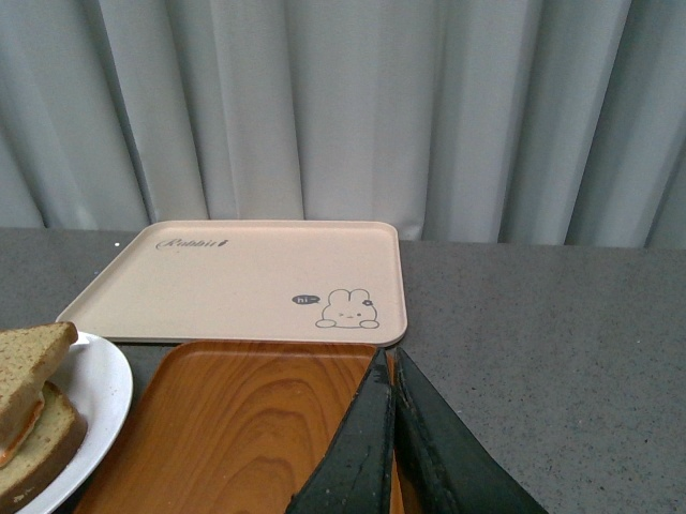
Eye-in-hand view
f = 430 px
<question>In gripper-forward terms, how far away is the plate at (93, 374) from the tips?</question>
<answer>The approach-axis offset between the TCP and the plate at (93, 374) is 7.8 inches.</answer>
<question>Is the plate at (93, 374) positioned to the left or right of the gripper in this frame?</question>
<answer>In this image, the plate at (93, 374) sits on the gripper's left.</answer>
